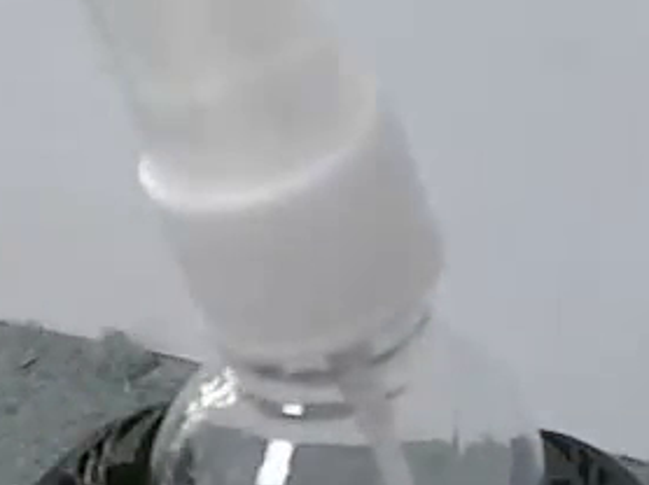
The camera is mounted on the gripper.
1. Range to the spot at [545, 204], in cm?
36.9
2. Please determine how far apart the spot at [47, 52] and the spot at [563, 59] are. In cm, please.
23.5
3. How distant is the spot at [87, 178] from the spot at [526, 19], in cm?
23.0
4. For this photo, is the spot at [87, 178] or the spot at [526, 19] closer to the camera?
spot at [526, 19]
